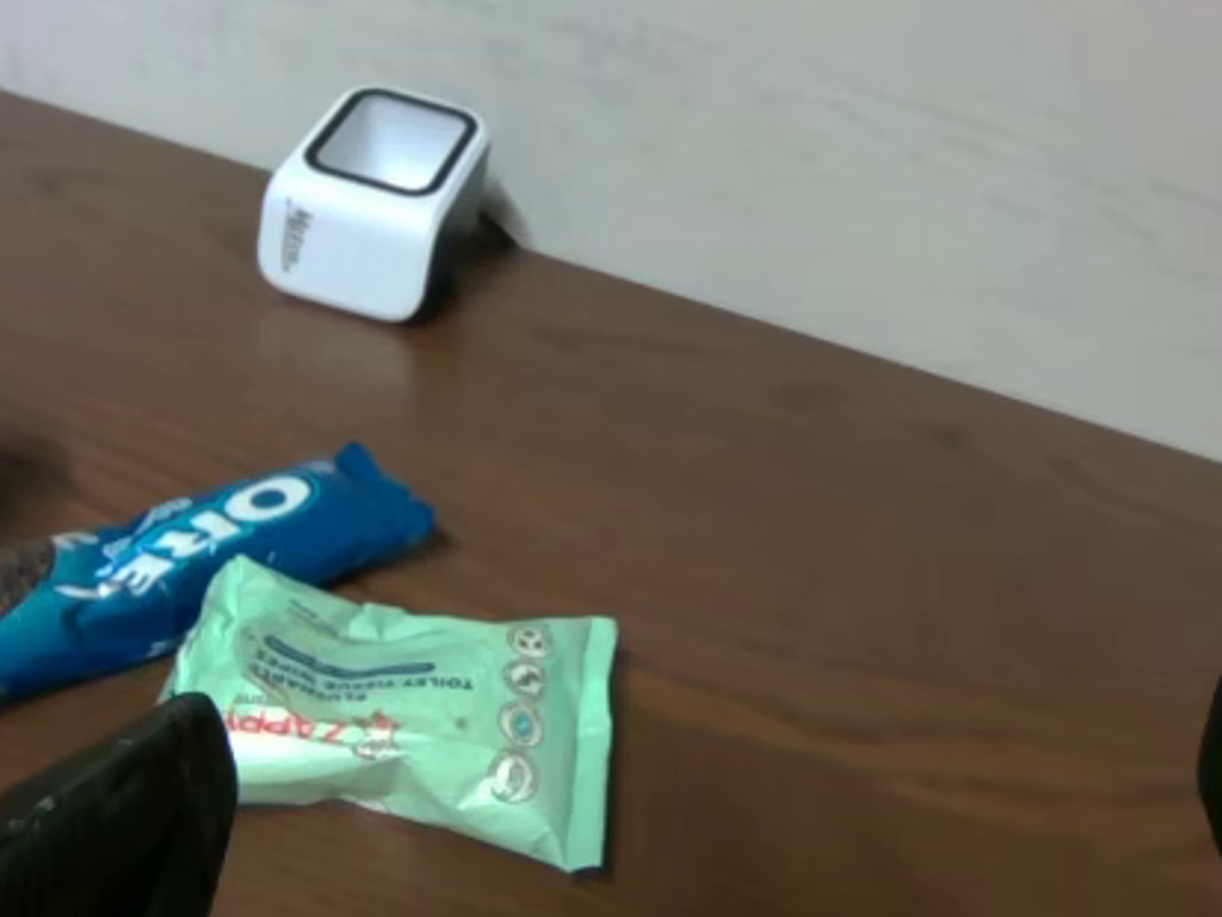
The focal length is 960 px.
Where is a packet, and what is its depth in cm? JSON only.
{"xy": [418, 717], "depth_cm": 25.8}
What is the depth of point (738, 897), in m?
0.271
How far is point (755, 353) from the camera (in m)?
0.576
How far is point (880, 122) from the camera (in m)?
0.552
